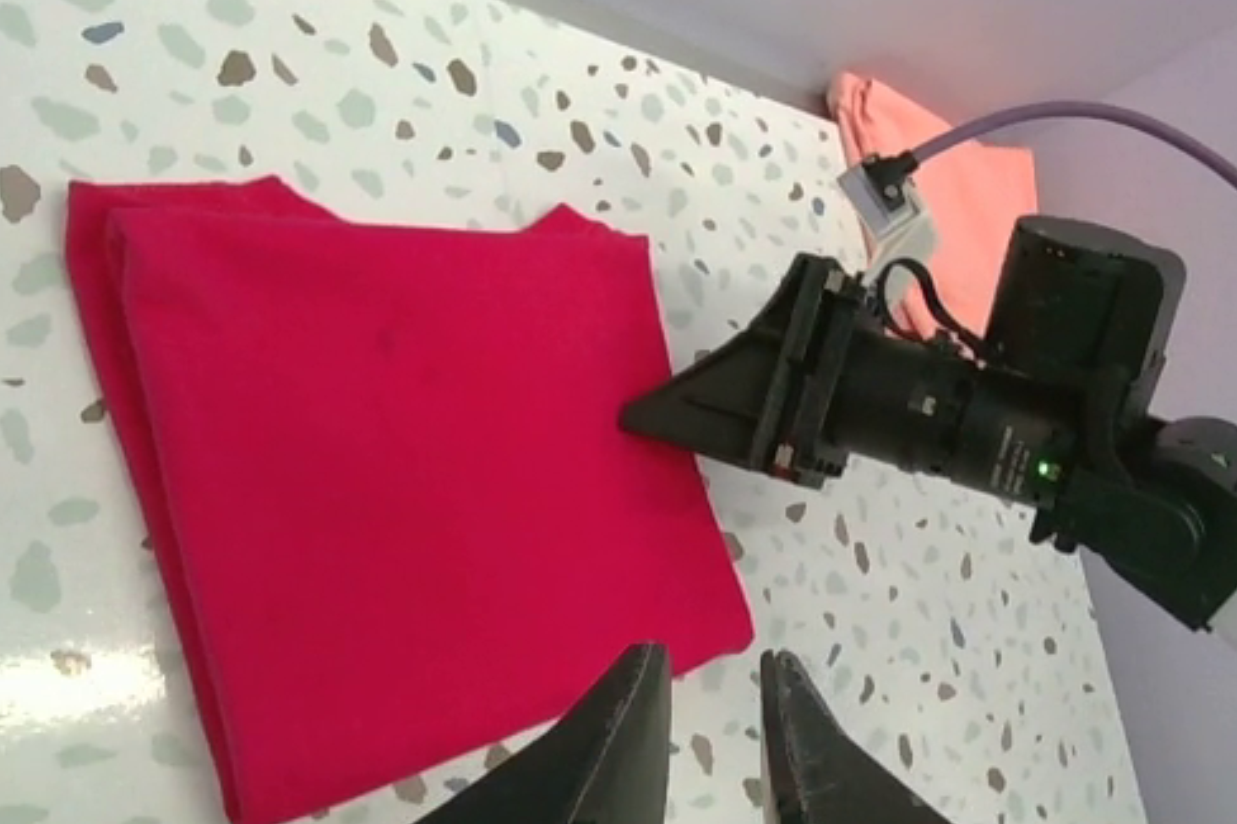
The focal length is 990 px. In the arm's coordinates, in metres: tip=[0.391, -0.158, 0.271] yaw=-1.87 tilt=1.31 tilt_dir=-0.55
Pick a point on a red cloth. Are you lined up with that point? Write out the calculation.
Red cloth: pixel (414, 536)
Spot straight below the gripper: (190, 783)
Offset right in the picture ≈ 0.061 m
Offset up in the picture ≈ 0.100 m
Picture right, in the arm's axes = (cos(yaw), sin(yaw)) = (cos(-1.87), sin(-1.87)) = (-0.295, -0.956)
Picture up, in the arm's axes = (-sin(yaw), cos(yaw)) = (0.956, -0.295)
Move = offset right · picture right + offset up · picture up = 0.061 · (-0.295, -0.956) + 0.100 · (0.956, -0.295) = (0.078, -0.088) m
Goal = tip + move = (0.391, -0.158) + (0.078, -0.088) = (0.469, -0.246) m
Distance to move = √(0.078² + (-0.088)²) = 0.118 m
Lined up (within 0.02 m)? 0.118 ≥ 0.02, so no
